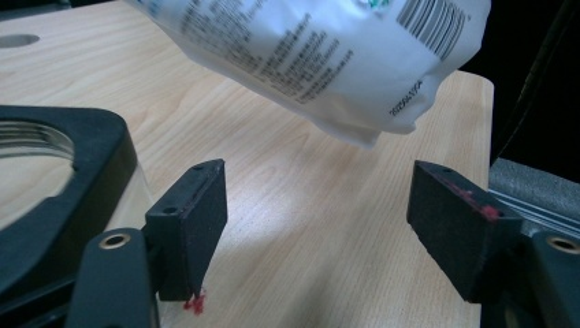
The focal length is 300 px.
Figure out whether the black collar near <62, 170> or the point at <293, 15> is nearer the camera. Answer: point at <293, 15>
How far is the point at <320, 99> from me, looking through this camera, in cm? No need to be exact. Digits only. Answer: 14
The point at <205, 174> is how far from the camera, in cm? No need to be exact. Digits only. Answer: 9
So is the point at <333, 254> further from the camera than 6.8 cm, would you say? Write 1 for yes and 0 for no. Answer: 1
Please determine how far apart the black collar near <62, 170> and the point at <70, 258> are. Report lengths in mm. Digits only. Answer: 169
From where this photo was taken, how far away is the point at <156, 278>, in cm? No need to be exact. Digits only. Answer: 7
